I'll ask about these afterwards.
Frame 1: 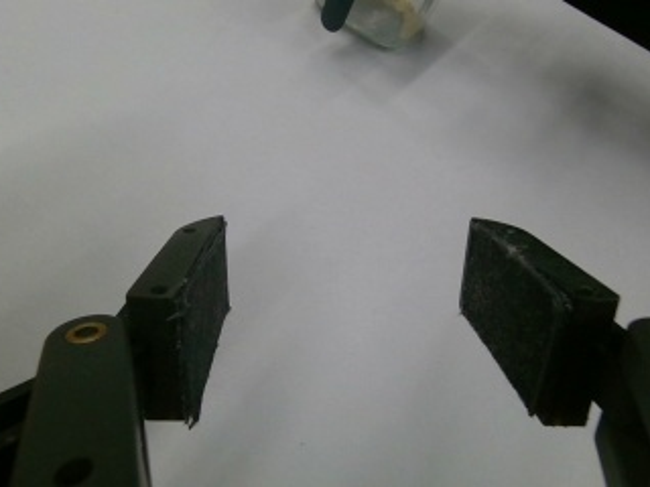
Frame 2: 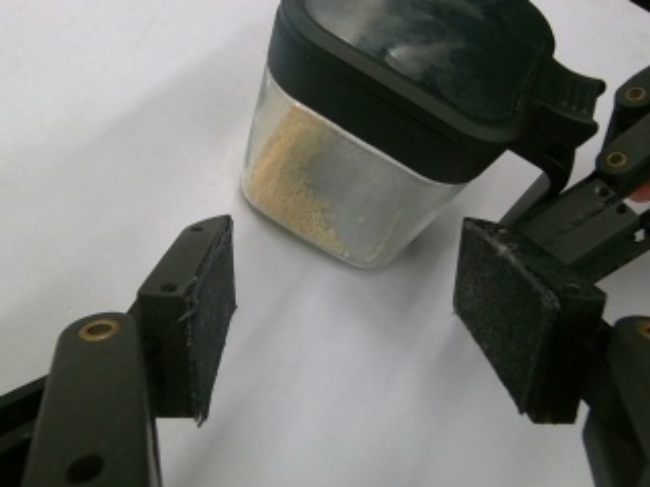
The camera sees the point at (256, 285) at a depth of 16.5 centimeters.
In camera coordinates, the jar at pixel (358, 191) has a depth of 14.6 centimeters.
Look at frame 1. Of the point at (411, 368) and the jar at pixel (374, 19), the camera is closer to the point at (411, 368).
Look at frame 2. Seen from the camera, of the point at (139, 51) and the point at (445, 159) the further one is the point at (139, 51).
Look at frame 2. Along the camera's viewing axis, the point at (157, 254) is 15.9 centimeters out.
